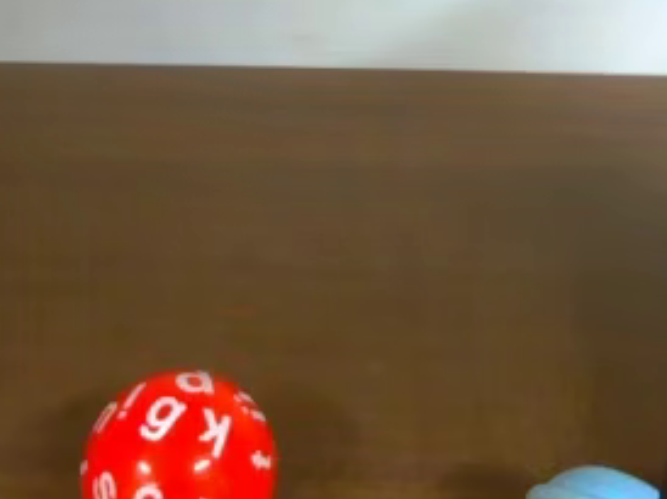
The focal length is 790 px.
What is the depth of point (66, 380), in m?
0.34
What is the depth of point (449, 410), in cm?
32.4
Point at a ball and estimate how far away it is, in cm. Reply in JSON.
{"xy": [181, 449], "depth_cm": 23.9}
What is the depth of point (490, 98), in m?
0.57
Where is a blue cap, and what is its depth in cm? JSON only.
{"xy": [592, 488], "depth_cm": 23.6}
